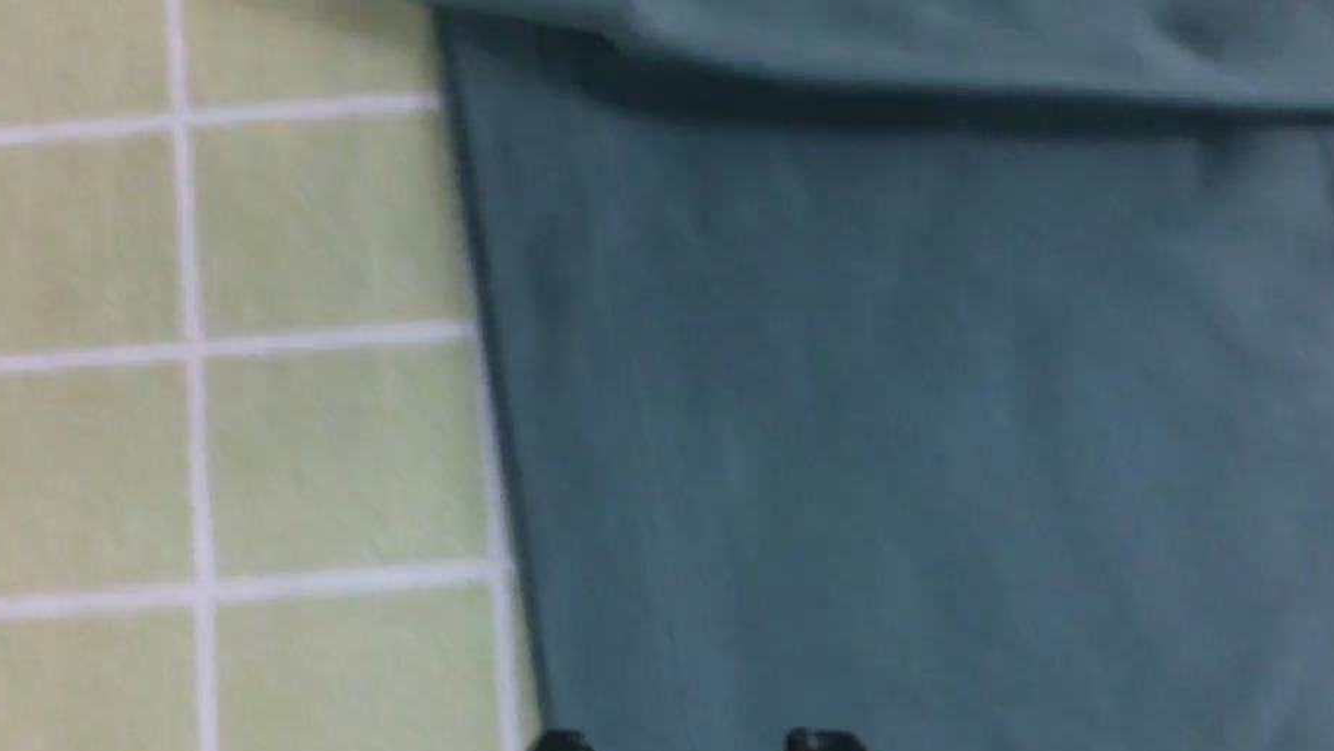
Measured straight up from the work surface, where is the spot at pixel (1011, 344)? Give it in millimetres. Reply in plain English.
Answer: Its height is 0mm.
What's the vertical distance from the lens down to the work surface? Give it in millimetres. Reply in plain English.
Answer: It's 211mm up.
